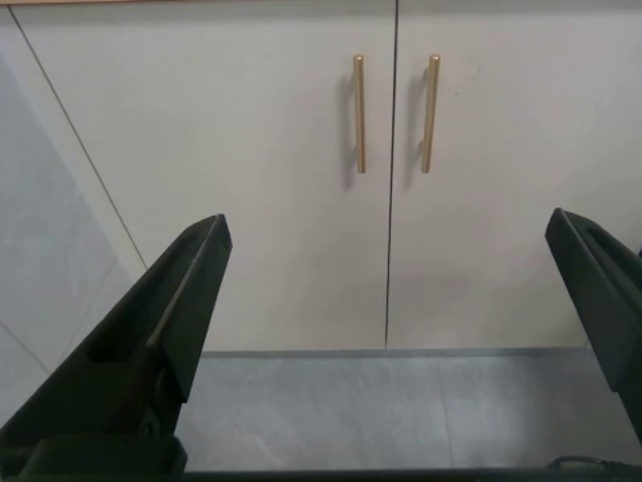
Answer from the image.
Which is closest to the camera between the point at (224, 402) and the point at (273, 110)? Answer in a sentence.
Answer: The closer one is the point at (273, 110).
What's the camera's distance to the point at (241, 103)? (in cm) Answer in a sentence.
Answer: That's 50.3 centimeters.
does the camera sit more than 100 centimeters from the point at (51, 42)
Answer: No.
